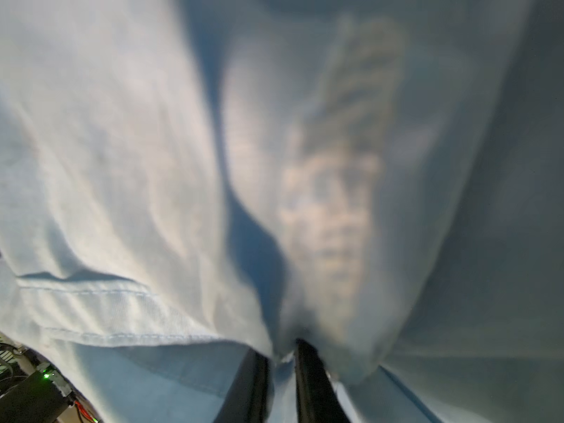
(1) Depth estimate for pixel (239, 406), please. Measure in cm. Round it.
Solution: It's 7 centimeters away.
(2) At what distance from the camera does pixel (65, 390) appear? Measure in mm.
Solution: Its depth is about 296 millimeters.
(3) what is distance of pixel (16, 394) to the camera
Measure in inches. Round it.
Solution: Roughly 11 inches from the viewpoint.
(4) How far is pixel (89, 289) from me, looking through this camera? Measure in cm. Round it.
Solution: Roughly 10 centimeters.
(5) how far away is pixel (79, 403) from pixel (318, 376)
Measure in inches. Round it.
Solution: About 16 inches, straight-line.
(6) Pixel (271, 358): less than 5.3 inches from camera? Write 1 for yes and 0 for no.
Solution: 1
